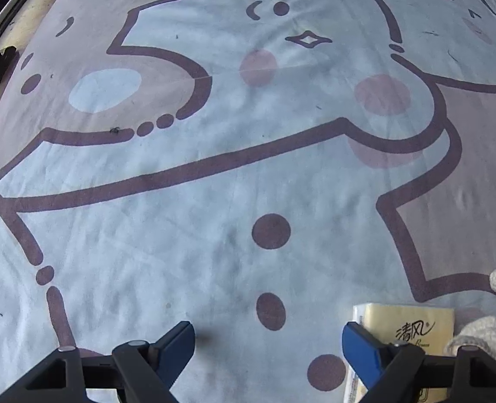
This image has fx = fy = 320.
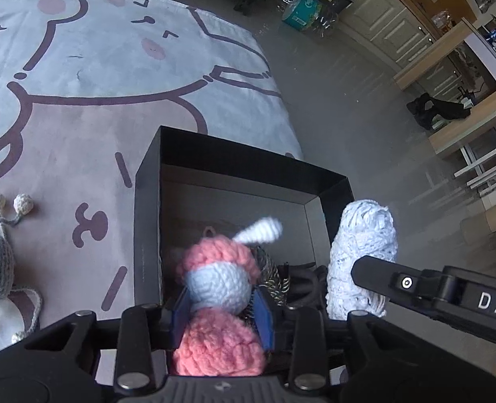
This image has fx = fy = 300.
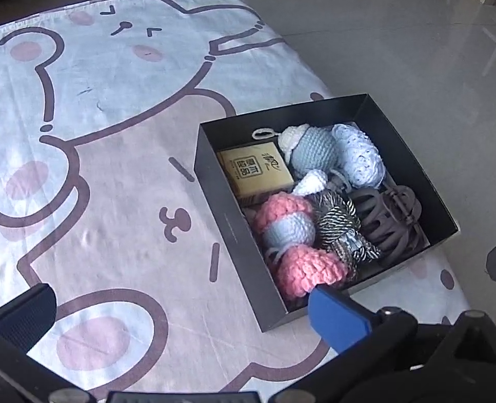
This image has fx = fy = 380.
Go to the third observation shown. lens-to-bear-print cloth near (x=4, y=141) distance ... 0.35 meters
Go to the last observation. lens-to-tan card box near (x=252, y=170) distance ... 0.35 meters
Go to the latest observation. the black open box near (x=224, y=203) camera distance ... 0.31 meters
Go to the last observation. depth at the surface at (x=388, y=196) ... 0.35 meters
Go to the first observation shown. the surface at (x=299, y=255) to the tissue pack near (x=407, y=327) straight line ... 0.07 meters
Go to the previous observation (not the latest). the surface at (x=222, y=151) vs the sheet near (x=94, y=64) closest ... The surface at (x=222, y=151)
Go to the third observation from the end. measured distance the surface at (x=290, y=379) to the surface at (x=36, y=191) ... 0.20 meters
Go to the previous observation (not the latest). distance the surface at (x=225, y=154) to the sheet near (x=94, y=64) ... 0.19 meters
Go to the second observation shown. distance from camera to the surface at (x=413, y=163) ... 1.16 meters
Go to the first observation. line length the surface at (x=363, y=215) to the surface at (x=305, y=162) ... 0.05 meters
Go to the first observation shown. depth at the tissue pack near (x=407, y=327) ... 0.13 meters
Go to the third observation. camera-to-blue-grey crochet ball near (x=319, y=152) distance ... 0.35 meters
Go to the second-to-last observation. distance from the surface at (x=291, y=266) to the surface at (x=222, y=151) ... 0.13 meters
